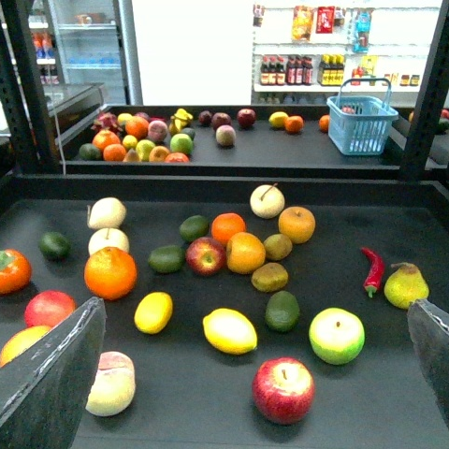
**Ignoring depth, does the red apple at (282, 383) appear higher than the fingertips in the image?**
No.

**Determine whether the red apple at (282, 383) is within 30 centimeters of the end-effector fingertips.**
No.

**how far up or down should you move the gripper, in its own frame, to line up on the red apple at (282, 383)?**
35.3 centimeters down.

